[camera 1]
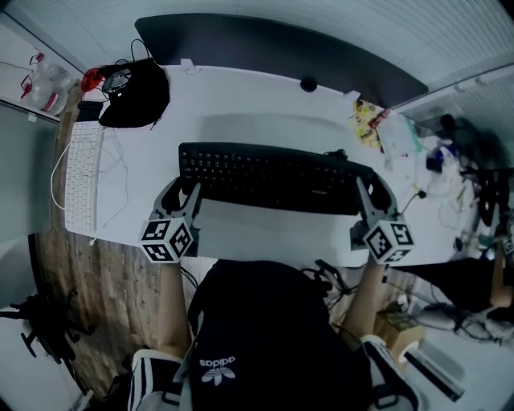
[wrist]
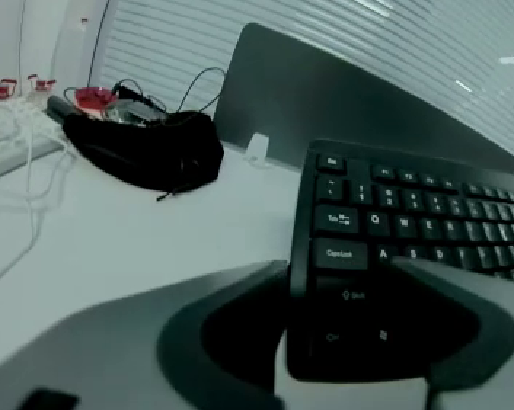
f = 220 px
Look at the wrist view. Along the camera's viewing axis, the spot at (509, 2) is 14.3 centimeters out.
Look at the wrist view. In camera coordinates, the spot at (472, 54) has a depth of 25.7 centimeters.
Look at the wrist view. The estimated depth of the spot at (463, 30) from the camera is 23.8 centimeters.
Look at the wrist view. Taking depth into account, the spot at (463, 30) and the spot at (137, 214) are 68.5 centimeters apart.
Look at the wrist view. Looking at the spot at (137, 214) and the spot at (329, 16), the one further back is the spot at (329, 16).
